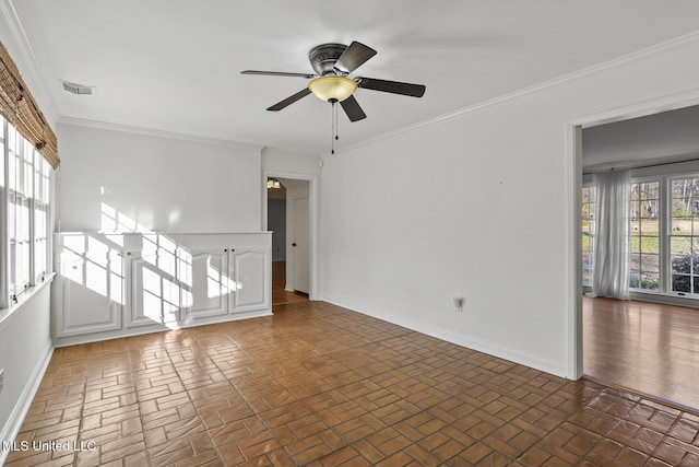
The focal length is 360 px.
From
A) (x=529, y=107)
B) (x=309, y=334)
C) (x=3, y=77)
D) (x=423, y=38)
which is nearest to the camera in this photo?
(x=3, y=77)

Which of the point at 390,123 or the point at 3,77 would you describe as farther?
the point at 390,123

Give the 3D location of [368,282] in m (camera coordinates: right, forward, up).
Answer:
(0.27, 5.21, -0.71)

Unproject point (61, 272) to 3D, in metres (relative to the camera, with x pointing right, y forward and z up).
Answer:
(-3.03, 3.81, -0.41)

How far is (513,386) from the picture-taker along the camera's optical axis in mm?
2861

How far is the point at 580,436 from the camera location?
2178 millimetres

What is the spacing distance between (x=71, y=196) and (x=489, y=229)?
4.63 meters

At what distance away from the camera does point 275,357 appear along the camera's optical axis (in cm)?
352

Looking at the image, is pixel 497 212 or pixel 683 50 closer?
pixel 683 50

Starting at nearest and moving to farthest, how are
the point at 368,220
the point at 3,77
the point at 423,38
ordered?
the point at 3,77
the point at 423,38
the point at 368,220

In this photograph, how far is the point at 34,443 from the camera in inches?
83.7

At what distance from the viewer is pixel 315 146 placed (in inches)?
215

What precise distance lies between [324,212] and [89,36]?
407 cm

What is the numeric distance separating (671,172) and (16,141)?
8667 millimetres

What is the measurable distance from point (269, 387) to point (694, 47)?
379 centimetres

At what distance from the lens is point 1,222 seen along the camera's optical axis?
2.08 m

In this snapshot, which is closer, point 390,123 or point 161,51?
point 161,51

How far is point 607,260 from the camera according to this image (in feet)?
22.3

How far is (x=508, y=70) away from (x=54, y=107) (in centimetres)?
433

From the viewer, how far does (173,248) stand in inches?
175

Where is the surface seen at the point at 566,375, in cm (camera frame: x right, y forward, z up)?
(180, 300, -118)

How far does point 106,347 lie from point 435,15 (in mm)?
4279

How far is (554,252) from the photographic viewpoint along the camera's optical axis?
3090 millimetres
